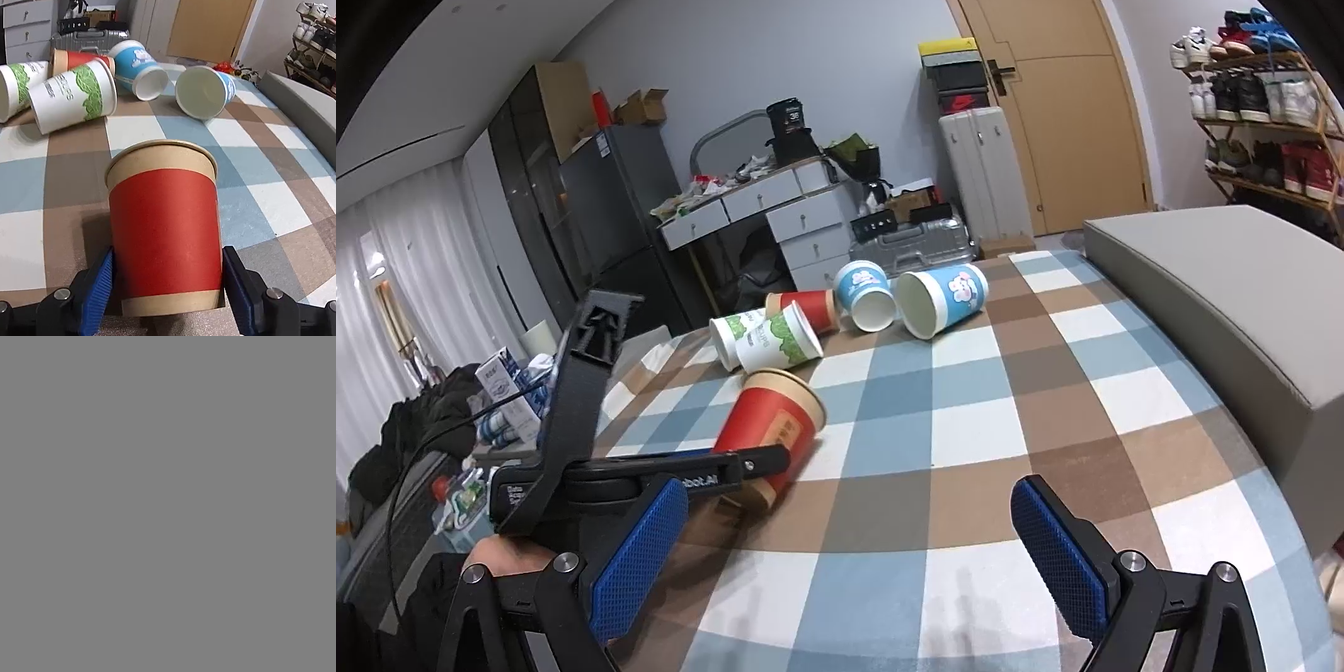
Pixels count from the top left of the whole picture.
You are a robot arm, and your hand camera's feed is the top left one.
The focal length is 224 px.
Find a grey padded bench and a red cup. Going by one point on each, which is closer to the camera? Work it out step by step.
Grey padded bench: pixel (331, 129), depth ≈ 31.7 cm
Red cup: pixel (164, 231), depth ≈ 9.8 cm
Compare the depths: 9.8 < 31.7
Closer: red cup
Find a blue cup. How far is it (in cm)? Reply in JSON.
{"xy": [137, 69], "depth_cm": 27.8}
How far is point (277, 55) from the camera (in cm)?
155.5
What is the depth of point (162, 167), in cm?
10.9
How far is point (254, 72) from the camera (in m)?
1.535
